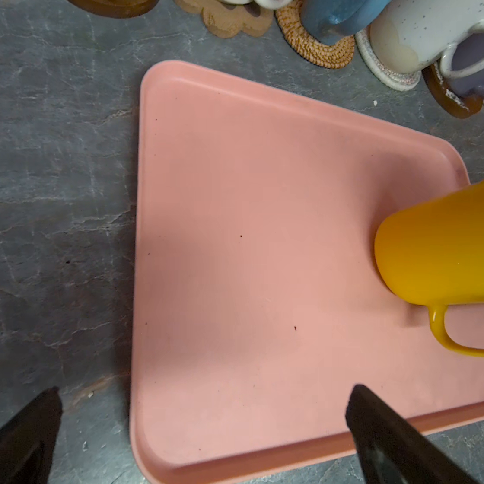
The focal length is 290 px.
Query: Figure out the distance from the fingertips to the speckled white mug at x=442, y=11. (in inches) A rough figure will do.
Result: 15
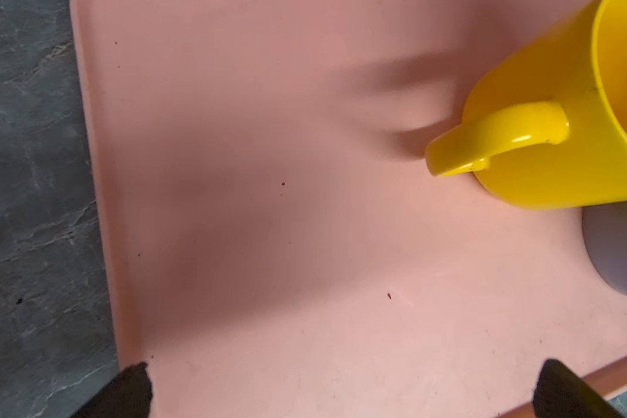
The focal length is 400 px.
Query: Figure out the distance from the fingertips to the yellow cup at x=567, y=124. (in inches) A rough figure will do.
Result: 5
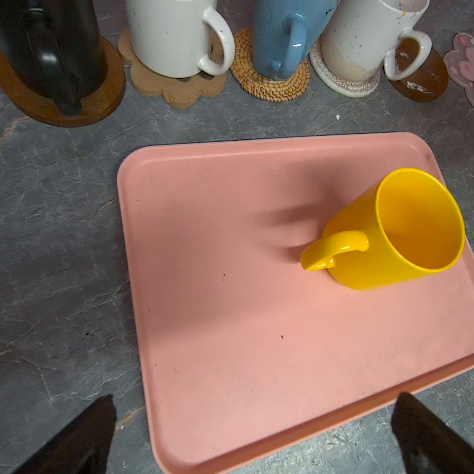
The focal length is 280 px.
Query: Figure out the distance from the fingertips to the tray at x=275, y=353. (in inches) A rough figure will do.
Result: 7
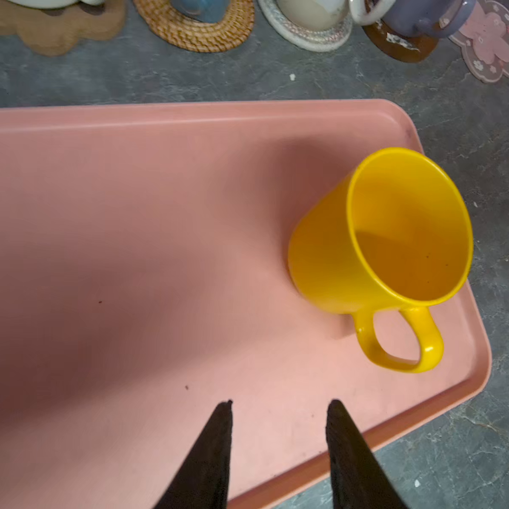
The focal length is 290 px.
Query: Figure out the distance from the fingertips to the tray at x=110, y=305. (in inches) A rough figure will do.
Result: 6
